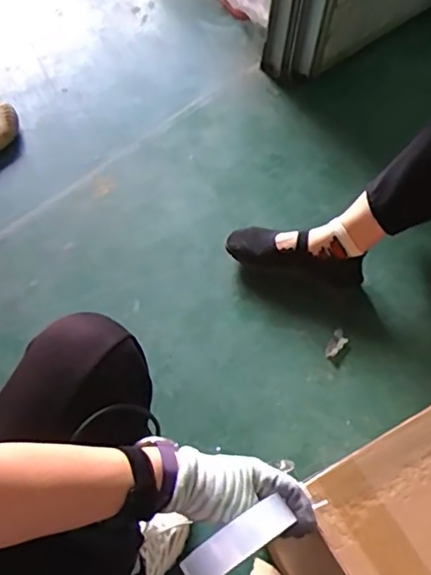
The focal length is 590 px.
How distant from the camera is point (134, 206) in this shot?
1.199 m

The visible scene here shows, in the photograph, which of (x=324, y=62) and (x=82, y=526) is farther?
(x=324, y=62)

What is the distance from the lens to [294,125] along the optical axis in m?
1.308

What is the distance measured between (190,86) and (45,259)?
0.545 meters

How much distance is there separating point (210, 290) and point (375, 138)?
0.487 metres

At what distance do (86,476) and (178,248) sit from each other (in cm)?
69.1

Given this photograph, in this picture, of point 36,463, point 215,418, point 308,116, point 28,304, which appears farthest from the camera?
point 308,116

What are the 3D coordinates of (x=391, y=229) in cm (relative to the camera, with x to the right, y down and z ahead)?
(30.3, -10.0, 102.2)

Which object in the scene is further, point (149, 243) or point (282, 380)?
point (149, 243)

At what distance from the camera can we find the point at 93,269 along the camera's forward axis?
111.9 cm

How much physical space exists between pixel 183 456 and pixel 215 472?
3.5cm

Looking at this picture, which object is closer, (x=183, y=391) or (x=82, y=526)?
(x=82, y=526)

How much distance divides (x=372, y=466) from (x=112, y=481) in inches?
10.76

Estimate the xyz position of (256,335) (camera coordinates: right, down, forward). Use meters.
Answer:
(0.073, 0.087, 1.065)

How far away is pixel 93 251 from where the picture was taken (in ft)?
3.772

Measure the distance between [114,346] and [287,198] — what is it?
2.468 feet

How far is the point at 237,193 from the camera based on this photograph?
1.247m

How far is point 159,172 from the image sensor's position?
4.117 feet

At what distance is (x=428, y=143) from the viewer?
36.80 inches

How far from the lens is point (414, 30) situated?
1.365 m

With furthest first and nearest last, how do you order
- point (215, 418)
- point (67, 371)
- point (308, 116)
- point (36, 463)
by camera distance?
1. point (308, 116)
2. point (215, 418)
3. point (67, 371)
4. point (36, 463)

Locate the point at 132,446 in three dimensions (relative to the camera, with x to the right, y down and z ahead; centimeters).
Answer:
(-7.6, 14.7, 53.5)

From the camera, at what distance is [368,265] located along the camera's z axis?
113.5cm
